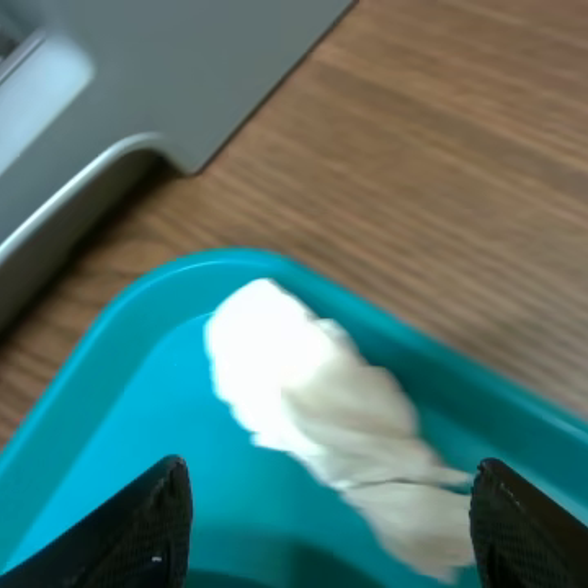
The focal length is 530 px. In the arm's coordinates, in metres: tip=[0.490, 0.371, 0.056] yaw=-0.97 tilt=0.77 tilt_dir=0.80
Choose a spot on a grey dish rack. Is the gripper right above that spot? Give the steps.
Grey dish rack: pixel (0, 106)
Spot straight below the gripper: (355, 482)
Offset right in the image ≈ -0.088 m
Offset up in the image ≈ 0.092 m
Image right, in the arm's axes = (cos(yaw), sin(yaw)) = (cos(-0.97), sin(-0.97)) = (0.565, -0.825)
Image up, in the arm's axes = (-sin(yaw), cos(yaw)) = (0.825, 0.565)
Move = offset right · image right + offset up · image up = -0.088 · (0.565, -0.825) + 0.092 · (0.825, 0.565) = (0.026, 0.125) m
Target = tip + move = (0.490, 0.371) + (0.026, 0.125) = (0.516, 0.496) m
Distance to move = √(0.026² + 0.125²) = 0.128 m
Lined up (within 0.02 m)? 0.128 ≥ 0.02, so no
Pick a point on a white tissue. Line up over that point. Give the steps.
White tissue: pixel (320, 405)
Spot straight below the gripper: (355, 482)
Offset right in the image ≈ -0.008 m
Offset up in the image ≈ 0.018 m
Image right, in the arm's axes = (cos(yaw), sin(yaw)) = (cos(-0.97), sin(-0.97)) = (0.565, -0.825)
Image up, in the arm's axes = (-sin(yaw), cos(yaw)) = (0.825, 0.565)
Move = offset right · image right + offset up · image up = -0.008 · (0.565, -0.825) + 0.018 · (0.825, 0.565) = (0.010, 0.017) m
Target = tip + move = (0.490, 0.371) + (0.010, 0.017) = (0.500, 0.388) m
Distance to move = √(0.010² + 0.017²) = 0.01972 m
Lined up before the move (within 0.02 m)? 0.01972 < 0.02, so yes
